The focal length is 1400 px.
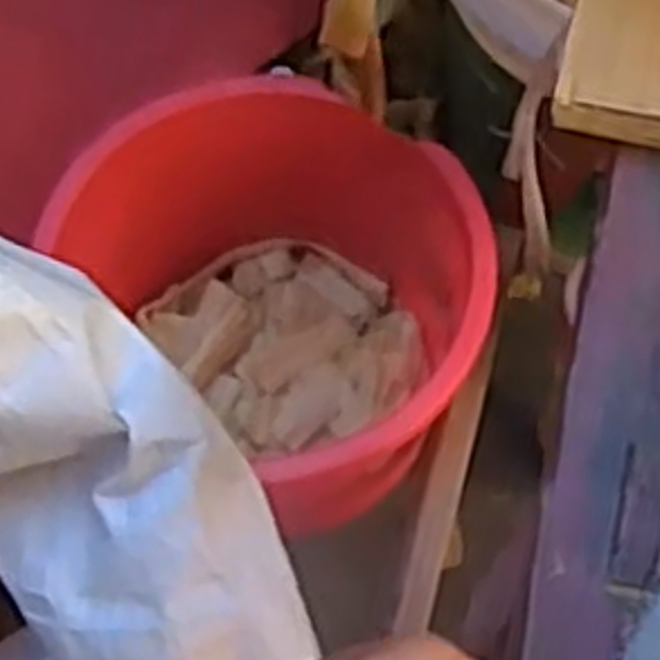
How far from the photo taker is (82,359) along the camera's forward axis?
1.543 ft

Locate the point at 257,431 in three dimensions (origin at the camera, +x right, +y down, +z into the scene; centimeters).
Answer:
(-3.9, 5.5, 77.2)

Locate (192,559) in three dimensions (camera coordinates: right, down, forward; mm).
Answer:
(-47, 78, 485)

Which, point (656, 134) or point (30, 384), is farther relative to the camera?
point (30, 384)

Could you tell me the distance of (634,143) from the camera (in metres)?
0.415

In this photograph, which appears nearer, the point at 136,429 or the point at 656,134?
the point at 656,134

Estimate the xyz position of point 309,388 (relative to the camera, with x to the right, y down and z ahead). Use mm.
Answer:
(-11, 32, 785)

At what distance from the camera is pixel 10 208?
2.673 ft

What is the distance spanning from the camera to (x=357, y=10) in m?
0.602

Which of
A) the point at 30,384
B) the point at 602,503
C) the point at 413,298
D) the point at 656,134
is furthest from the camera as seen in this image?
the point at 413,298

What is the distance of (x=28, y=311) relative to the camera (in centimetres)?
46.0

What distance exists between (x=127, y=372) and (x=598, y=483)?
0.182 meters

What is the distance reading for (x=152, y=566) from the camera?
48.5 cm

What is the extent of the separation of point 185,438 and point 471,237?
24.9 cm

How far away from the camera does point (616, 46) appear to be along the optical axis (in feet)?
1.372

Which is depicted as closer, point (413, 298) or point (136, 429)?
point (136, 429)

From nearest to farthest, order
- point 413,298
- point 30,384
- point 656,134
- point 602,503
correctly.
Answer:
point 602,503 < point 656,134 < point 30,384 < point 413,298

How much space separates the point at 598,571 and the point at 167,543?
176 millimetres

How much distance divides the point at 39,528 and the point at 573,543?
22.1 cm

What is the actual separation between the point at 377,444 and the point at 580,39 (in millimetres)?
278

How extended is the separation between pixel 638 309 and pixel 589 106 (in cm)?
6.5

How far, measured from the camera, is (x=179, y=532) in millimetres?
485

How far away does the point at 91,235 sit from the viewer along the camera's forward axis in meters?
0.697
